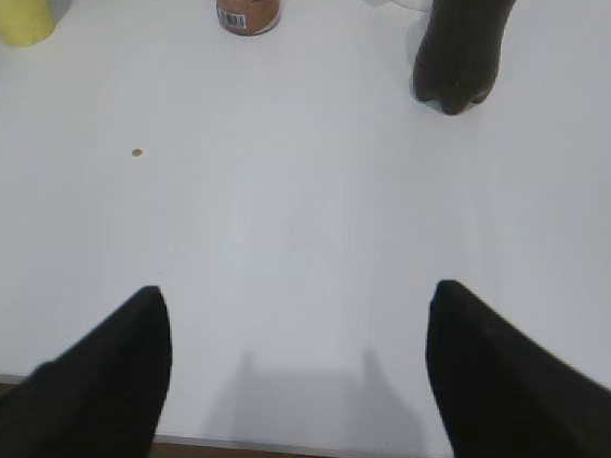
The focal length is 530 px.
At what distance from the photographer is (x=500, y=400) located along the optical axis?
0.088m

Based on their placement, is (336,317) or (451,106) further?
(451,106)

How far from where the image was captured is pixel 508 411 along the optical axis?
0.085 metres

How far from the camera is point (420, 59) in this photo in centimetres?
39.3

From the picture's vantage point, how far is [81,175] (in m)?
0.377

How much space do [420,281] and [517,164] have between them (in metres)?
0.123

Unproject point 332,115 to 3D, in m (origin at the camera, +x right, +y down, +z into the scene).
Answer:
(0.021, -0.088, 0.407)

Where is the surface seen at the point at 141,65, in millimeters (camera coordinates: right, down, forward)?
(-137, -137, 441)

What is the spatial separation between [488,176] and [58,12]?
0.409 meters

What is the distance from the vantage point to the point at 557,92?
16.46 inches

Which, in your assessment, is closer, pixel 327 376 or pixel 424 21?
pixel 327 376

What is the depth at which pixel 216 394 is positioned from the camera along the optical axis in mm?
292

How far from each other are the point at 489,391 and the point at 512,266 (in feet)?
0.850

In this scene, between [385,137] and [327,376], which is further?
[385,137]

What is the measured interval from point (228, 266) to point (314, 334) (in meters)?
0.070

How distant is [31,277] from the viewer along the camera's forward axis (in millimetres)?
333

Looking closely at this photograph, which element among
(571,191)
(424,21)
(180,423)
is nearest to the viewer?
(180,423)

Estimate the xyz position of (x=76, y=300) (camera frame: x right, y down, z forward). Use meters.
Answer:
(-0.138, 0.043, 0.323)

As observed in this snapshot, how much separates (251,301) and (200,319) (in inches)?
1.23

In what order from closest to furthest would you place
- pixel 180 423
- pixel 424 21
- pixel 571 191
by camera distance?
pixel 180 423 < pixel 571 191 < pixel 424 21

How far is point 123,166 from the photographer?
380 millimetres

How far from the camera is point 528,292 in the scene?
0.323 meters

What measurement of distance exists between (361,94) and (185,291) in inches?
8.22
